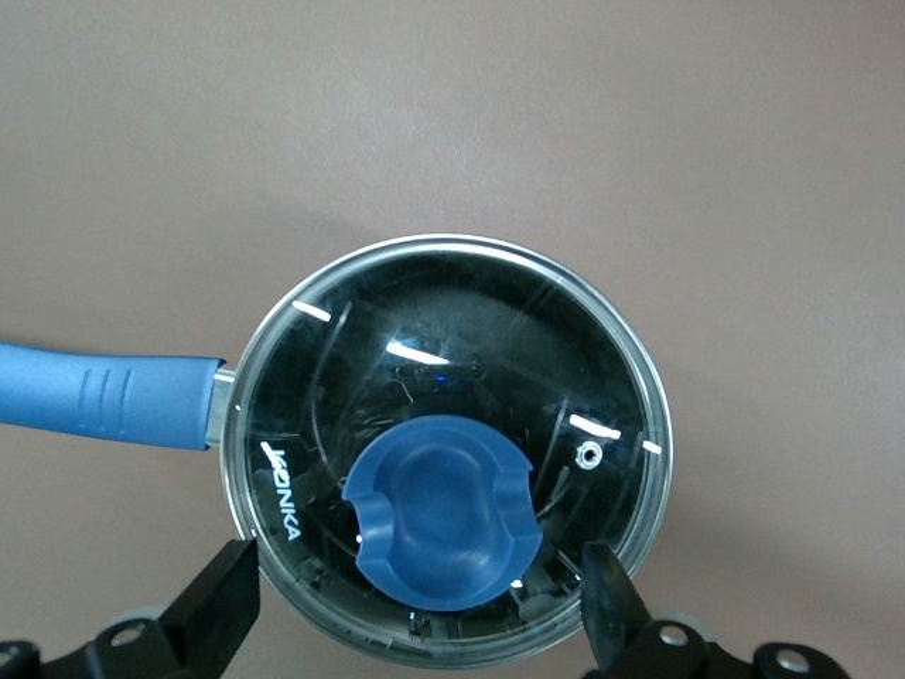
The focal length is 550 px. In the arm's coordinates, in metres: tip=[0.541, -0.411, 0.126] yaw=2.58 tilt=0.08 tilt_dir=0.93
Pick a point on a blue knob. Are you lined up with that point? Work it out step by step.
Blue knob: pixel (441, 525)
Going straight down, the gripper lands at: (423, 542)
Gap right in the picture ≈ 0.006 m
Gap up in the picture ≈ 0.004 m
Picture right, in the arm's axes = (cos(yaw), sin(yaw)) = (cos(2.58), sin(2.58)) = (-0.846, 0.533)
Picture up, in the arm's axes = (-sin(yaw), cos(yaw)) = (-0.533, -0.846)
Move = gap right × picture right + gap up × picture up = 0.006 × (-0.846, 0.533) + 0.004 × (-0.533, -0.846) = (-0.007, 0.000) m
Target = tip + move = (0.541, -0.411) + (-0.007, 0.000) = (0.534, -0.411) m
Length of the move = √((-0.007)² + 0.000²) = 0.007 m
Lined up (within 0.02 m)? 0.007 < 0.02, so yes
